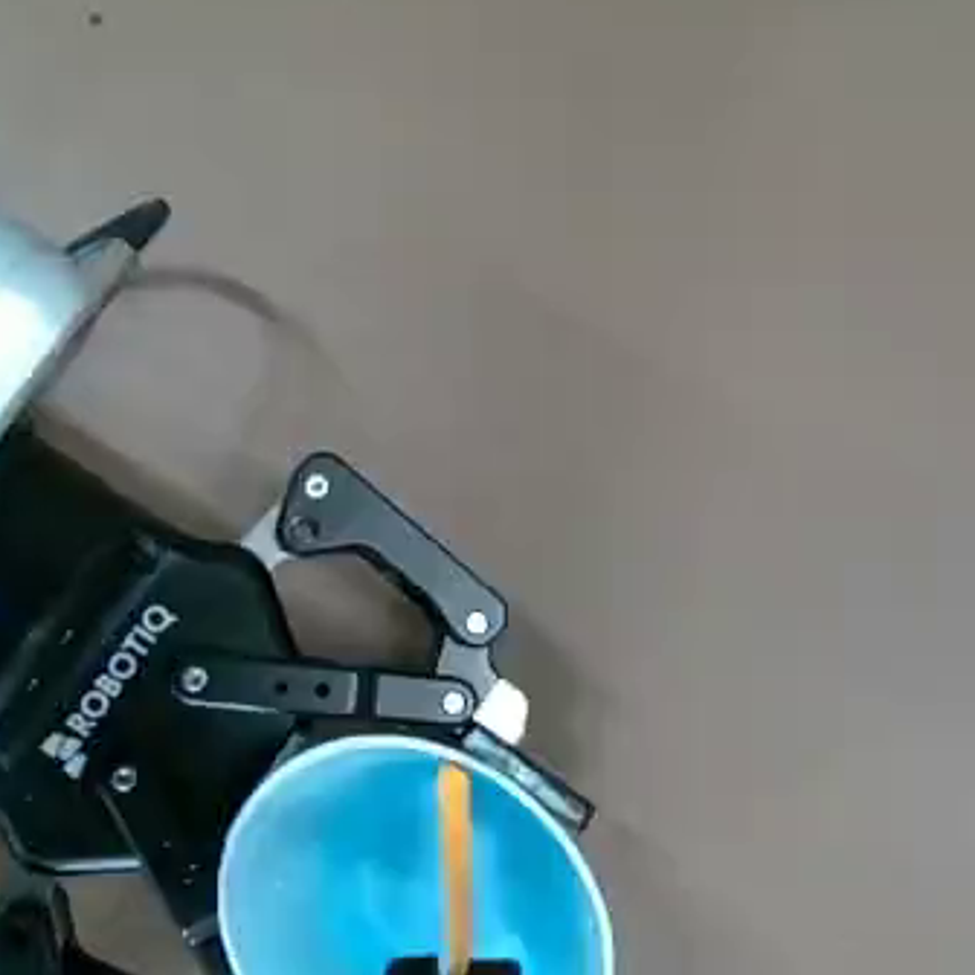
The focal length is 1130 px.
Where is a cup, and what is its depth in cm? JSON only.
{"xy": [329, 883], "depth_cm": 26.1}
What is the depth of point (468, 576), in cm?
25.5
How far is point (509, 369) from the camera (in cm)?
31.6
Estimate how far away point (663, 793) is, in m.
0.31
